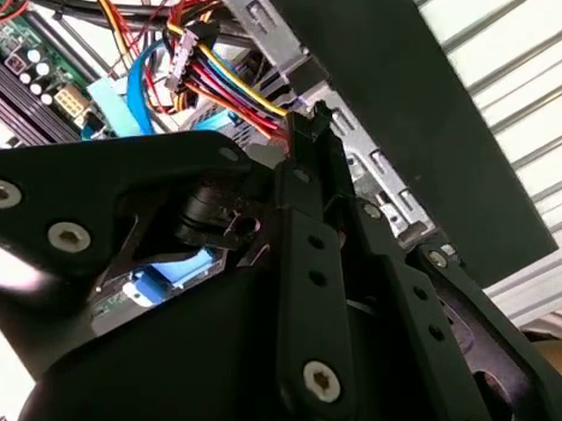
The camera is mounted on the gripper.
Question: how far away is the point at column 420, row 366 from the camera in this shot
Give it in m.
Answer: I'd estimate 0.077 m.

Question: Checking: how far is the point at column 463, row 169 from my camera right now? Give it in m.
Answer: It's roughly 0.182 m from the lens.

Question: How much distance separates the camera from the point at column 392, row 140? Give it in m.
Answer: It's 0.175 m away.

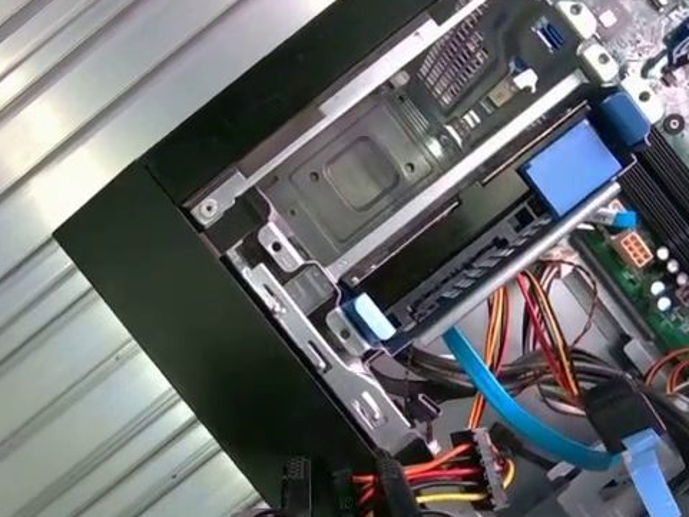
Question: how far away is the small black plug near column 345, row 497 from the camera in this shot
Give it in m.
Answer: I'd estimate 0.162 m.

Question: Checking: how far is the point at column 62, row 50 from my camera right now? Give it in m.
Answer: It's roughly 0.337 m from the lens.

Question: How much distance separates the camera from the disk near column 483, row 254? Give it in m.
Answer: It's 0.193 m away.

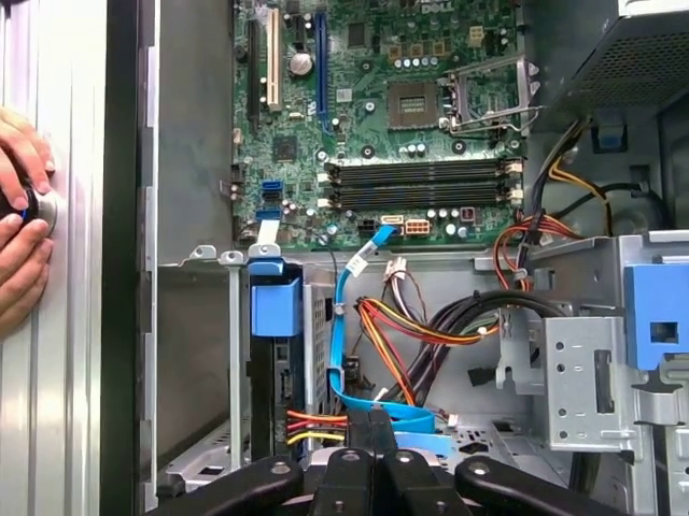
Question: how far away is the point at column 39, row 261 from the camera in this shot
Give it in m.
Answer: I'd estimate 0.406 m.

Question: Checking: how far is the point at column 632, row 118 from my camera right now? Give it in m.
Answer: It's roughly 0.330 m from the lens.

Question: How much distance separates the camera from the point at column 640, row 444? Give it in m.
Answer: It's 0.189 m away.

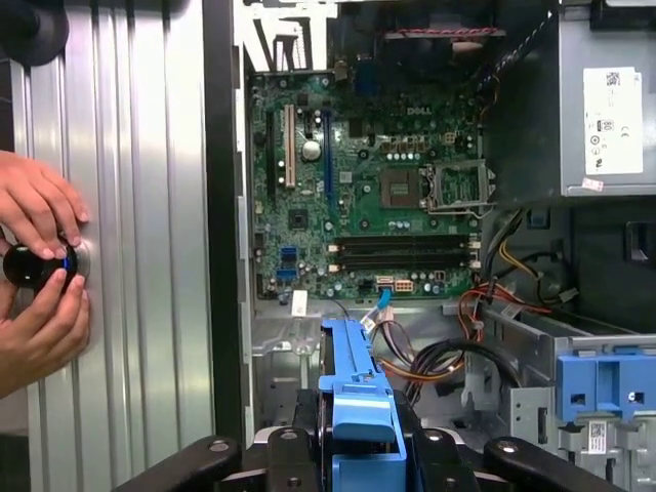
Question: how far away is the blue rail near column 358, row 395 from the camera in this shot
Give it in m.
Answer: I'd estimate 0.125 m.

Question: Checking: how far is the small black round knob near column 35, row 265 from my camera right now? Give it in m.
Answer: It's roughly 0.411 m from the lens.

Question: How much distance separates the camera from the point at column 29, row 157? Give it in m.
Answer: It's 0.454 m away.

